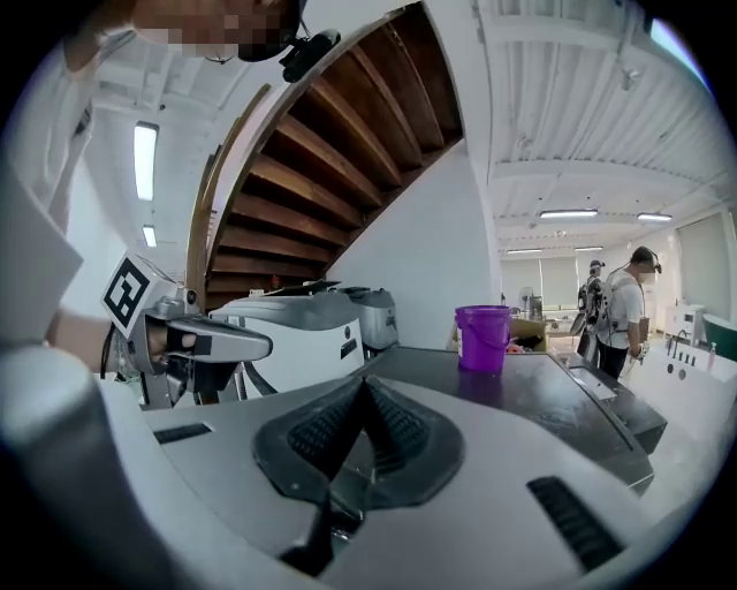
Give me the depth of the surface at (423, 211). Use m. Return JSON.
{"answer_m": 1.518}
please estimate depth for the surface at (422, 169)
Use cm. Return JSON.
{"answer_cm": 144.3}
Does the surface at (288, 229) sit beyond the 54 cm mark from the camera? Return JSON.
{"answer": true}
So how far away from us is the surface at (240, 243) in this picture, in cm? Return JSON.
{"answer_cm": 111.3}
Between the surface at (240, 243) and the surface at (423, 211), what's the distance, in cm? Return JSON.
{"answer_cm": 159.1}
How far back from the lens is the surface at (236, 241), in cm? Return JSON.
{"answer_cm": 108.6}
